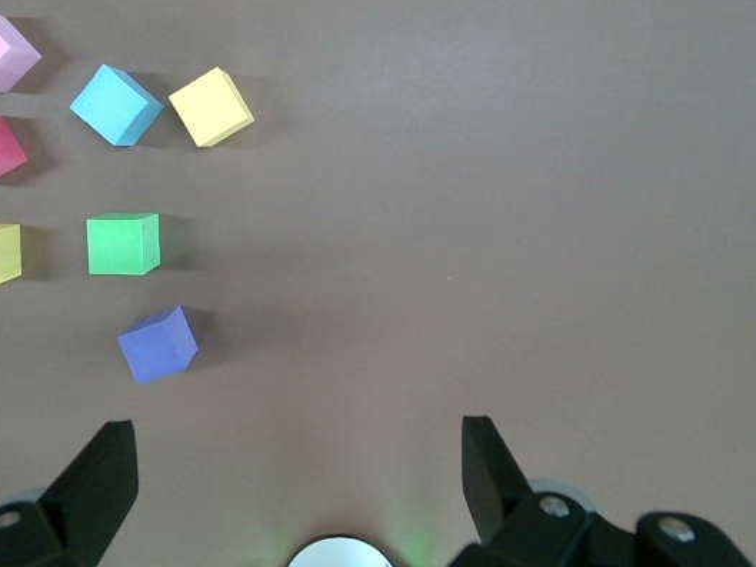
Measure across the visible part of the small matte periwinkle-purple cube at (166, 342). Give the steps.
True size ≈ 7.4 cm
Opposite edges: (126, 358), (190, 333)
Apparent size = √((190 - 126)² + (358 - 333)²) = 69 px
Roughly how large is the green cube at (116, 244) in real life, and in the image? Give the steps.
True size ≈ 7.6 cm
Opposite edges: (87, 244), (159, 244)
Apparent size = 159 - 87 = 72 px
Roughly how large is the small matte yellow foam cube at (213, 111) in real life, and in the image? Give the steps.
True size ≈ 6.6 cm
Opposite edges: (194, 80), (228, 135)
Apparent size = √((228 - 194)² + (135 - 80)²) = 65 px
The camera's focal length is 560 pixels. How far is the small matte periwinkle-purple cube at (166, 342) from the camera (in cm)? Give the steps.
Distance from the camera = focal length · true size / apparent size = 560 · 7.4 / 69 = 60.1 cm
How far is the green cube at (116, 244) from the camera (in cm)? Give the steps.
Distance from the camera = focal length · true size / apparent size = 560 · 7.6 / 72 = 59.1 cm
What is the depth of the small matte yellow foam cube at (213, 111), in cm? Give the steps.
Distance from the camera = focal length · true size / apparent size = 560 · 6.6 / 65 = 56.9 cm
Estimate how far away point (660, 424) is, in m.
0.689
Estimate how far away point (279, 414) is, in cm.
68.9
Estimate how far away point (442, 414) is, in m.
0.689
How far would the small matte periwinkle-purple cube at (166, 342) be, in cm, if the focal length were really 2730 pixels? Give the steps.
Distance from the camera = focal length · true size / apparent size = 2730 · 7.4 / 69 = 292.8 cm
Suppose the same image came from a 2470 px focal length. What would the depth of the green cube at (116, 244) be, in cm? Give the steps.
Distance from the camera = focal length · true size / apparent size = 2470 · 7.6 / 72 = 260.7 cm
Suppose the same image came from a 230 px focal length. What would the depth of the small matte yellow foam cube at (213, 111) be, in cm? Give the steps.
Distance from the camera = focal length · true size / apparent size = 230 · 6.6 / 65 = 23.4 cm
